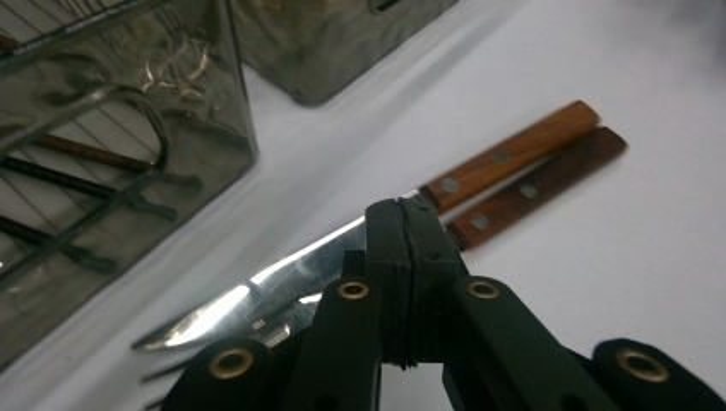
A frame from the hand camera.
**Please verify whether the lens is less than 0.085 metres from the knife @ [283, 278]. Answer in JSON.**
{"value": false}

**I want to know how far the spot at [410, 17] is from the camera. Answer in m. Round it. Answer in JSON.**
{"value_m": 0.19}

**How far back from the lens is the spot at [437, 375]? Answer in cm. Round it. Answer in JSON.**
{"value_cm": 12}

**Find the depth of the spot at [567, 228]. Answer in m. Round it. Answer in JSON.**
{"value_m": 0.15}

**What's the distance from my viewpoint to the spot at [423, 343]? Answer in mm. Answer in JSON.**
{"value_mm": 78}

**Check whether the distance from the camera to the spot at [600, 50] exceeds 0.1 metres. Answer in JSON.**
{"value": true}

